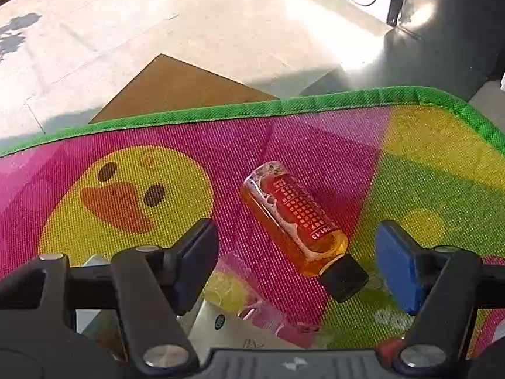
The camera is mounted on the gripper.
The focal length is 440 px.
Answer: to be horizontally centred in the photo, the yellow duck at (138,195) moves right.
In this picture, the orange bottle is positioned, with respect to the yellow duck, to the right.
